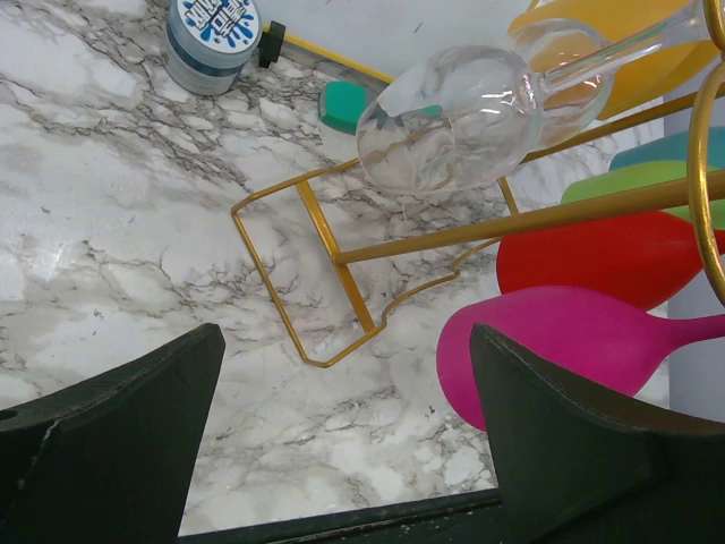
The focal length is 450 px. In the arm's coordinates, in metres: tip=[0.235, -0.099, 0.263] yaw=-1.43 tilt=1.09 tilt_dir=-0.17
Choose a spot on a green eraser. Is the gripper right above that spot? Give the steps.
Green eraser: at (343, 101)
Spot straight below the gripper: (197, 334)
Offset right in the picture ~ 0.118 m
Offset up in the picture ~ 0.226 m
Picture right, in the arm's axes = (cos(yaw), sin(yaw)) = (cos(-1.43), sin(-1.43)) = (0.140, -0.990)
Picture up, in the arm's axes = (-sin(yaw), cos(yaw)) = (0.990, 0.140)
Move = offset right * picture right + offset up * picture up = 0.118 * (0.140, -0.990) + 0.226 * (0.990, 0.140) = (0.240, -0.085) m
Goal = tip + move = (0.235, -0.099) + (0.240, -0.085) = (0.475, -0.184) m
Length of the move = sqrt(0.240**2 + (-0.085)**2) = 0.255 m
Lined up (within 0.02 m)? 0.255 >= 0.02, so no
